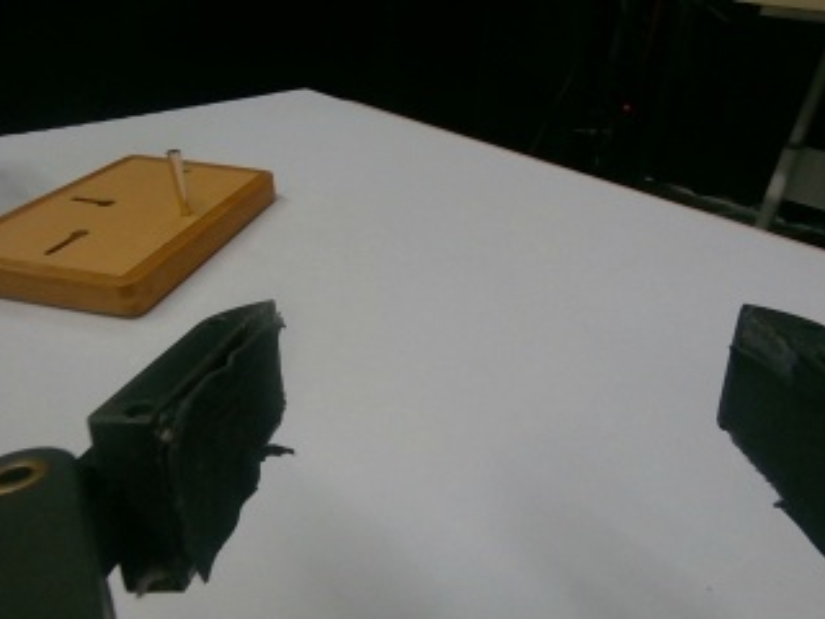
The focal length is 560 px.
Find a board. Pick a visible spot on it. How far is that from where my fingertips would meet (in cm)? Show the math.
Where the fingertips would meet: at (489, 341), depth ≈ 11.2 cm
Board: at (106, 233), depth ≈ 32.1 cm
Ahead = object depth − fingertip depth = 32.1 − 11.2 = 20.9 cm
Right of the fingertips ≈ -20.3 cm
Down from the fingertips ≈ -5.0 cm
Distance = √(ahead² + right² + down²) = √(20.9² + (-20.3)² + (-5.0)²) = 29.6 cm
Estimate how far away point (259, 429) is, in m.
0.086
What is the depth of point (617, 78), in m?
2.020
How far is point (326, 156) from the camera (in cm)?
51.6
